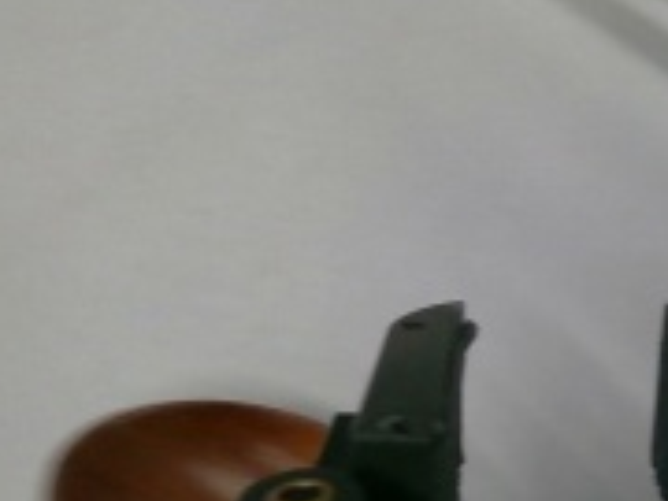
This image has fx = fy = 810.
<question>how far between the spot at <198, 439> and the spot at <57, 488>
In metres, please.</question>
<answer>0.022 m</answer>
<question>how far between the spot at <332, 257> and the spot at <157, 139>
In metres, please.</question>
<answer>0.054 m</answer>
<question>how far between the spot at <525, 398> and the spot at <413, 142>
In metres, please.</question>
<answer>0.061 m</answer>
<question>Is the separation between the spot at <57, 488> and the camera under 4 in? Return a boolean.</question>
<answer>false</answer>
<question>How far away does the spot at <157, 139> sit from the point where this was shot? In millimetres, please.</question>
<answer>192 mm</answer>
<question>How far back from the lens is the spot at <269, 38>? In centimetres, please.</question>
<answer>19.6 cm</answer>
